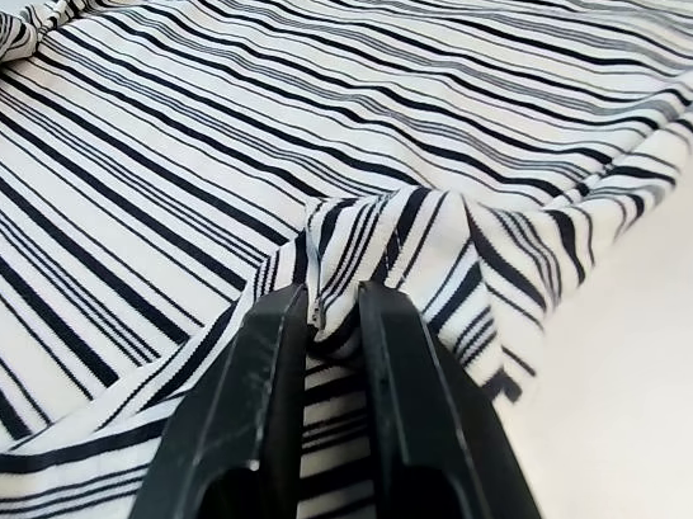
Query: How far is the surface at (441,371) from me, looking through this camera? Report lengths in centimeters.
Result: Its depth is about 6.4 centimeters.
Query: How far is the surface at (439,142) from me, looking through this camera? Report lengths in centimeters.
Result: Its depth is about 14.4 centimeters.
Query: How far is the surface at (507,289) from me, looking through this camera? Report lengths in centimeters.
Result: Its depth is about 9.3 centimeters.
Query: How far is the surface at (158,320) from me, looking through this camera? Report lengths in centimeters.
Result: Its depth is about 11.2 centimeters.
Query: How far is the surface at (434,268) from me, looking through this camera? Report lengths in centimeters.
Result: Its depth is about 9.7 centimeters.
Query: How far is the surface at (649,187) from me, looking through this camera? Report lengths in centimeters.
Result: Its depth is about 11.7 centimeters.
